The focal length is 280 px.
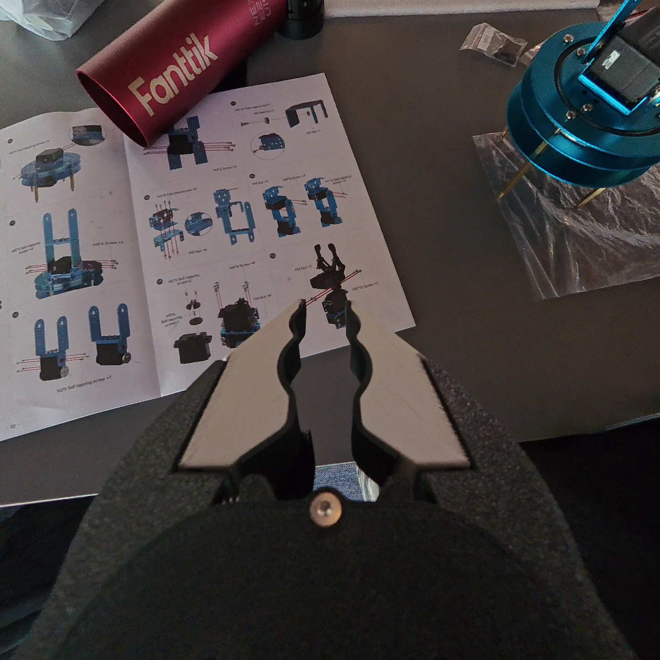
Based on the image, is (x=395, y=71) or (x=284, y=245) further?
(x=395, y=71)

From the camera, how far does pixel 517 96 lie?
0.221m

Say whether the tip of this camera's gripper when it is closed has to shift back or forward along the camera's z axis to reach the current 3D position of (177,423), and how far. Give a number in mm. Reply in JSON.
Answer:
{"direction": "back", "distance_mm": 81}

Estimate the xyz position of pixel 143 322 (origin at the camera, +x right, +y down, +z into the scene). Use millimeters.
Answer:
(-152, -6, 225)

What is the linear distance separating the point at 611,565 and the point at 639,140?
285 mm

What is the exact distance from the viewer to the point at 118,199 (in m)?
0.249

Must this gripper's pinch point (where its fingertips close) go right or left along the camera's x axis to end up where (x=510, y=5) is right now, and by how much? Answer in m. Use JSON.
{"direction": "right", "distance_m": 0.202}

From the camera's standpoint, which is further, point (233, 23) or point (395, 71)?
point (395, 71)

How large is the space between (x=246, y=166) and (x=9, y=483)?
12.34 inches

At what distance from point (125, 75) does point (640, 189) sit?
1.503 ft

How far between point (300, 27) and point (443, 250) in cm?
28.7

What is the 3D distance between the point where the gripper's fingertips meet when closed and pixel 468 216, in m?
0.186

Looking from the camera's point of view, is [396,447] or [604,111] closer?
[396,447]

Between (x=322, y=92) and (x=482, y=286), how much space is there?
0.833ft

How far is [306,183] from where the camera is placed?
0.261m

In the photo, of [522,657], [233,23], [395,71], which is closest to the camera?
[522,657]

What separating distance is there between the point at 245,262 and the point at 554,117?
246 millimetres

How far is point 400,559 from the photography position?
0.045 m

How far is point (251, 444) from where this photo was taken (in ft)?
0.219

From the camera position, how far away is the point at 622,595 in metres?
0.181

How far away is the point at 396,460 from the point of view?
0.216ft

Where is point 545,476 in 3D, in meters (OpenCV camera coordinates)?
(0.164, 0.112, 0.211)

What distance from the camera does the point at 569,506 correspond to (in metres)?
0.204

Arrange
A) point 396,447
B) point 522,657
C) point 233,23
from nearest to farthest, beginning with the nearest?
1. point 522,657
2. point 396,447
3. point 233,23

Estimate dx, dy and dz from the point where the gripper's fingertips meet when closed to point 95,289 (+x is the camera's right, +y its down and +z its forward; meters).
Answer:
(-0.192, -0.019, 0.074)

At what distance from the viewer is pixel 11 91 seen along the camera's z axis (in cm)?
28.3

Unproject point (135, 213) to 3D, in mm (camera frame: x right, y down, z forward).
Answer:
(-174, -104, 247)
